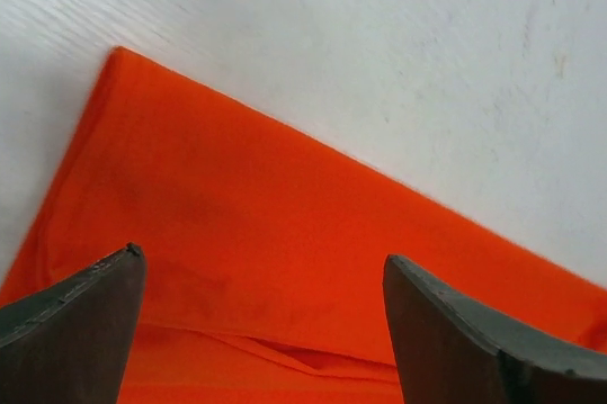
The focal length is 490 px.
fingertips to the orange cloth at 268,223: 109 millimetres
